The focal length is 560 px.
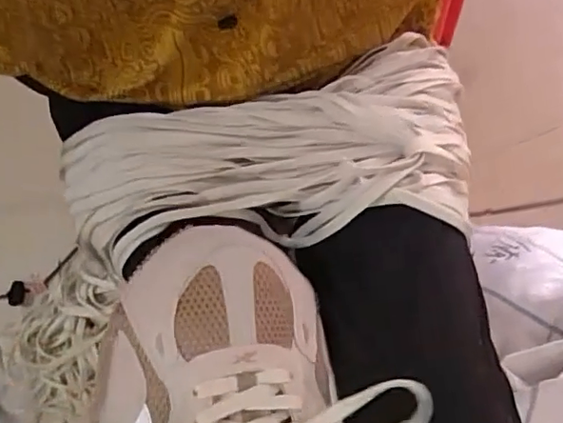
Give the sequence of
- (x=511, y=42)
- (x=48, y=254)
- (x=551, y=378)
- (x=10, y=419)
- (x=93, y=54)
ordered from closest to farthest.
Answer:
(x=93, y=54) < (x=551, y=378) < (x=10, y=419) < (x=48, y=254) < (x=511, y=42)

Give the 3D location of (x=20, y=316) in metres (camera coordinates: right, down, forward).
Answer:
(-0.347, 0.140, 0.752)

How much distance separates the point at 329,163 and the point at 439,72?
11.4 cm

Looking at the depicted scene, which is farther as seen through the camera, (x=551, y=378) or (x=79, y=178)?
(x=551, y=378)

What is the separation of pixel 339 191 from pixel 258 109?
0.08 meters

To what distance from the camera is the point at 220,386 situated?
304 millimetres

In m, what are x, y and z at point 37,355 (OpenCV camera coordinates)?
(-0.308, 0.182, 0.714)

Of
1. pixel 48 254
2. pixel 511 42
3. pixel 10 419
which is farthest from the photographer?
pixel 511 42

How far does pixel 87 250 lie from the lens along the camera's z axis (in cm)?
45.8

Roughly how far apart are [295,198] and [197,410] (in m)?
0.15

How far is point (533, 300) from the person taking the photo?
62.8 cm

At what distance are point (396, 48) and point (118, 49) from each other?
0.20 metres

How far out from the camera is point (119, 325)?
323mm

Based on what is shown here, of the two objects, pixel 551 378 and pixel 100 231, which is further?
pixel 551 378

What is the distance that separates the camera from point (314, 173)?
383mm

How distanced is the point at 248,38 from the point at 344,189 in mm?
115

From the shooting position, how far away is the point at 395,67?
0.41 m

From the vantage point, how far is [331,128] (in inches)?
15.00

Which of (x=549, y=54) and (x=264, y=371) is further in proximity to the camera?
(x=549, y=54)

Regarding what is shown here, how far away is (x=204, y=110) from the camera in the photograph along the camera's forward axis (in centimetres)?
39.5

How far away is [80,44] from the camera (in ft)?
1.18

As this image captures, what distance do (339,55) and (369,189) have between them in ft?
0.34

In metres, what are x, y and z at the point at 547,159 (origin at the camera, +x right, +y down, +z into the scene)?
(0.398, -0.078, 0.845)
